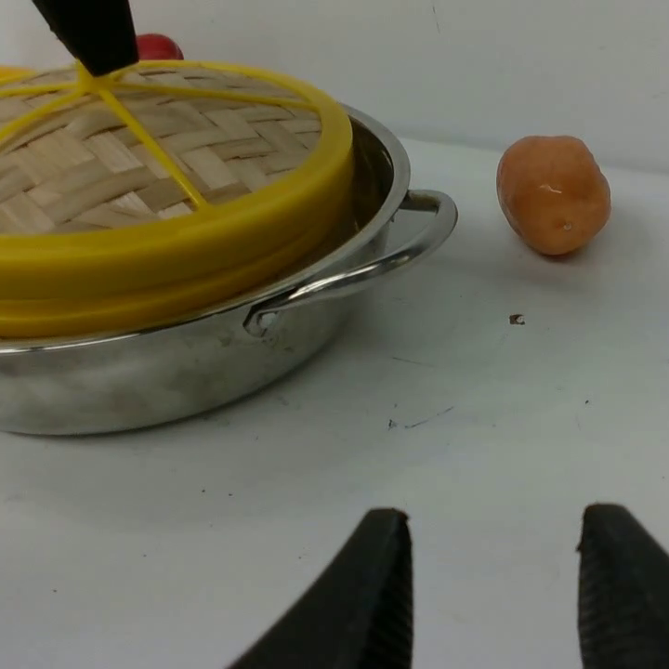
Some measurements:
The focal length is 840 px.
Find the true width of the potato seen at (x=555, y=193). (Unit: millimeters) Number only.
53
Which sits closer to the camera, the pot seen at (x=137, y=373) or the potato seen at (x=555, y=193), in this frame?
pot
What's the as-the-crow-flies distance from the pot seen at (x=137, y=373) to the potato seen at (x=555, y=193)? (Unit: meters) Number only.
0.213
